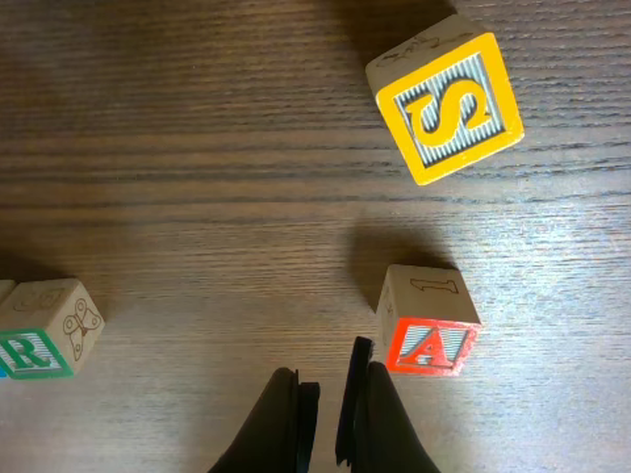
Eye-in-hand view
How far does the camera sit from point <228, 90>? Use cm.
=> 13.7 cm
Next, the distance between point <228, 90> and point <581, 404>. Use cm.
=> 23.3 cm
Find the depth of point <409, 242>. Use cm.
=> 16.9 cm
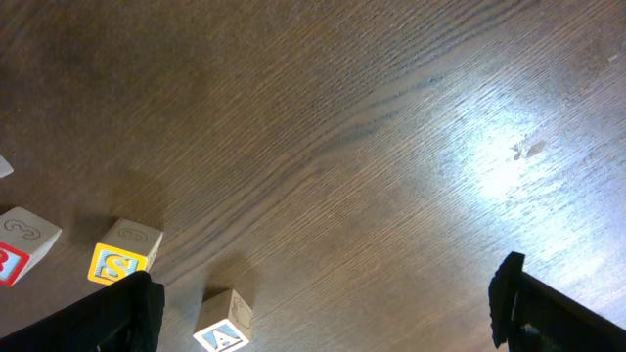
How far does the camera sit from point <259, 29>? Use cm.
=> 18.1 cm
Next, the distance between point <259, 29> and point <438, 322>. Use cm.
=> 28.1 cm
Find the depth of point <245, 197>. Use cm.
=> 21.9 cm
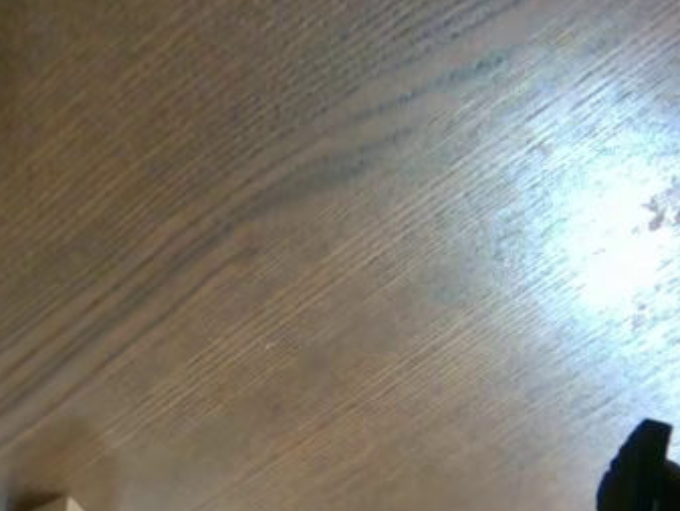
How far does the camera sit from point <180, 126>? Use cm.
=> 19.4 cm
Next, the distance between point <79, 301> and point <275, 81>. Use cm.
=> 9.5 cm
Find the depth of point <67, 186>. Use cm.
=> 19.1 cm
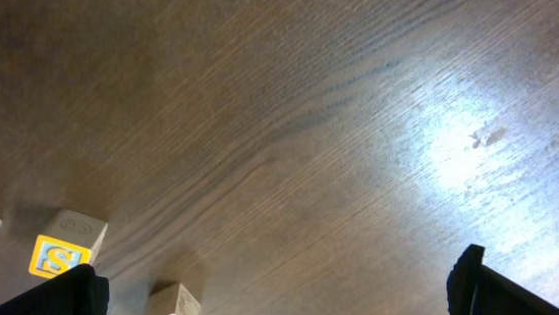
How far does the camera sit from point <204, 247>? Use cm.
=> 23.4 cm
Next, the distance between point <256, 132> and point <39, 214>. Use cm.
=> 15.2 cm
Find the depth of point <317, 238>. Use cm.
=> 24.6 cm
